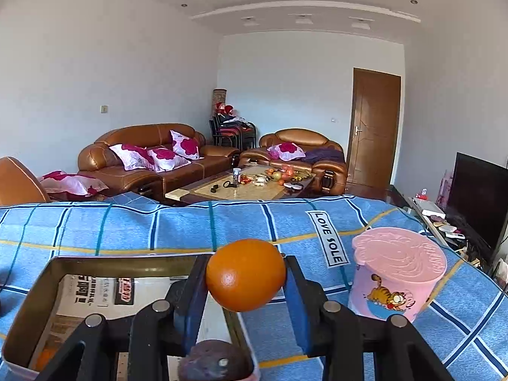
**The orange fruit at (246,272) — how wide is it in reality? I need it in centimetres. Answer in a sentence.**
That'd be about 3.9 centimeters.

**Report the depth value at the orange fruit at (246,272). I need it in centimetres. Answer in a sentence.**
It's about 10.2 centimeters away.

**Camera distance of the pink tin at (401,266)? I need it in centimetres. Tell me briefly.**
Somewhere near 16.3 centimeters.

